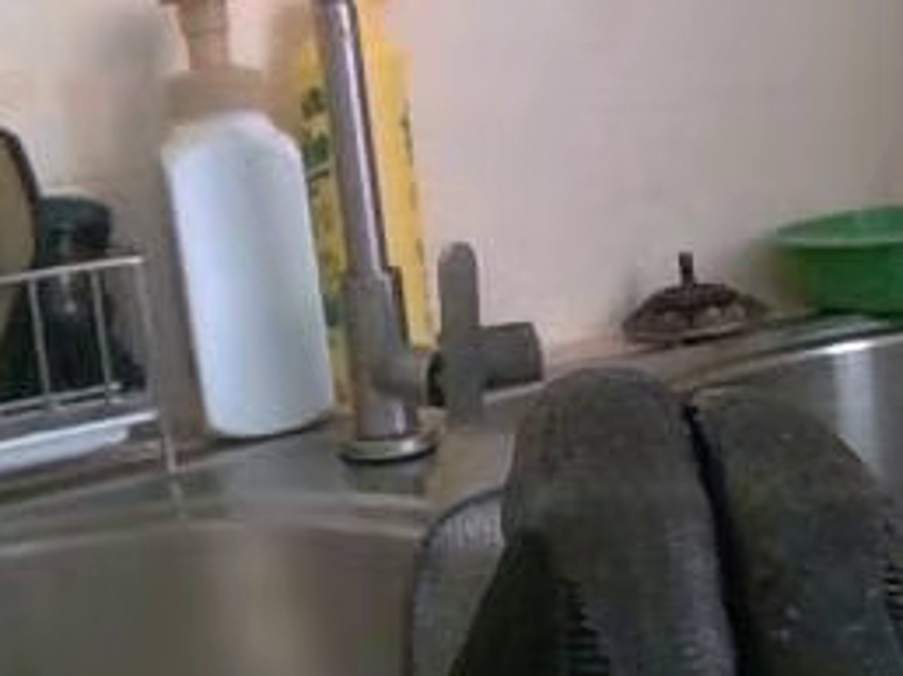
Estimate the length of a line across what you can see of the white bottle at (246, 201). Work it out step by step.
Physical span: about 5.1 cm
Edge pixels: (174, 213), (305, 192)
Apparent span = sqrt((305 - 174)^2 + (213 - 192)^2) = 133 px
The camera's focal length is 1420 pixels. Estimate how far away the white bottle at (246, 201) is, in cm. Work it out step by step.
Distance = focal length * physical span / apparent span = 1420 * 5.1 / 133 = 54.5 cm
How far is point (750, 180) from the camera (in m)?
0.776
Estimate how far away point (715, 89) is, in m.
0.762
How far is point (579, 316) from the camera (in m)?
0.720
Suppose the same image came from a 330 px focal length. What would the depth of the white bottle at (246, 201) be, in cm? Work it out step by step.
Distance = focal length * physical span / apparent span = 330 * 5.1 / 133 = 12.7 cm
